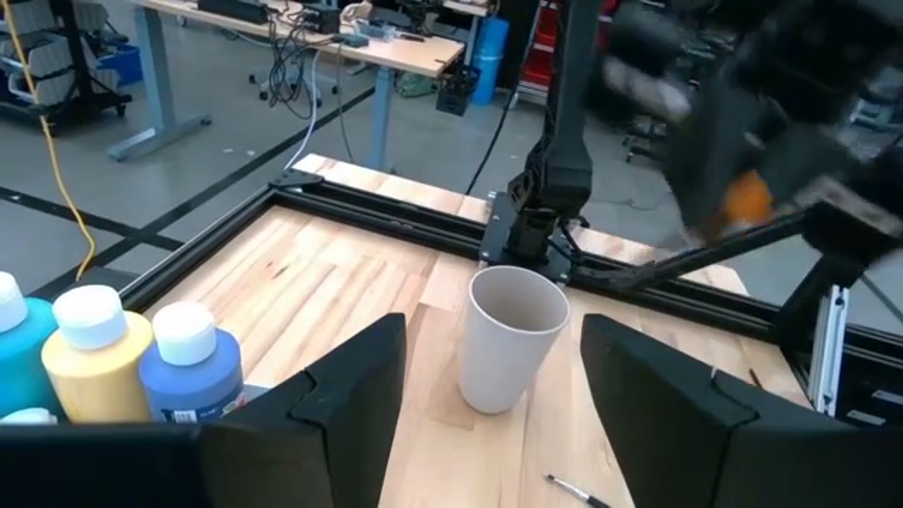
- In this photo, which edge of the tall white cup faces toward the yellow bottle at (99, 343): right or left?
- left
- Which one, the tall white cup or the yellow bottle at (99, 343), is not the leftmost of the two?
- the tall white cup
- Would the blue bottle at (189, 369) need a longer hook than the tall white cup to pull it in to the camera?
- no
